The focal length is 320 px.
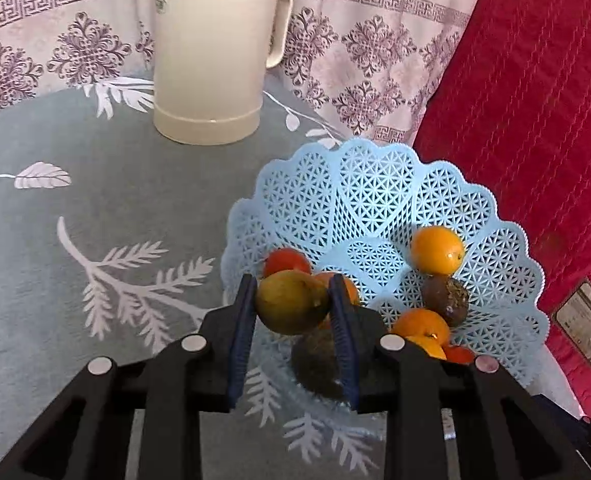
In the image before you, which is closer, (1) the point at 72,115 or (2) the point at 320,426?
(2) the point at 320,426

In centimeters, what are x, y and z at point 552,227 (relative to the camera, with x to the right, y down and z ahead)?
(73.3, -1.2, 67.4)

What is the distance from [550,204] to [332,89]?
69.2cm

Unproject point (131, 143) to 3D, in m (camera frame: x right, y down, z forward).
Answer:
(-0.169, -0.095, 0.282)

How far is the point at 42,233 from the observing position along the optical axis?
18.9 cm

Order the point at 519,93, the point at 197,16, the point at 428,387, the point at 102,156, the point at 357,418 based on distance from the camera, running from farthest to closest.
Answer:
the point at 519,93 → the point at 102,156 → the point at 197,16 → the point at 357,418 → the point at 428,387

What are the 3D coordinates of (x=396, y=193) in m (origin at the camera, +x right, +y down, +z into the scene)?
(0.084, -0.037, 0.250)

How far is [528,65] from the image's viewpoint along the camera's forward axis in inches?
24.15

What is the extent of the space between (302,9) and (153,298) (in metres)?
0.498

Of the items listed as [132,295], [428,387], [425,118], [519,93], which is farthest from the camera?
[425,118]

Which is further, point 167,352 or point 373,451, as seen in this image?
point 373,451

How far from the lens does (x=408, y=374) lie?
2.76 inches

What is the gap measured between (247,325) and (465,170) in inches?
39.09

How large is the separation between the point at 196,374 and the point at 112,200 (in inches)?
8.18

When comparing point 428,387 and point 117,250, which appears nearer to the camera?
point 428,387

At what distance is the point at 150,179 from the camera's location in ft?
0.825

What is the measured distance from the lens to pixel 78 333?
15.6 centimetres

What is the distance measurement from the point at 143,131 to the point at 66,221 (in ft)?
0.481

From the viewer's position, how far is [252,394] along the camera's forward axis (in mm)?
159

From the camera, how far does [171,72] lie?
0.819 feet

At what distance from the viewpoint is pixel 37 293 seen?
6.34 inches

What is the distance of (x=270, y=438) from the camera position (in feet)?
0.474

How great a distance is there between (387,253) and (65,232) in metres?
0.252
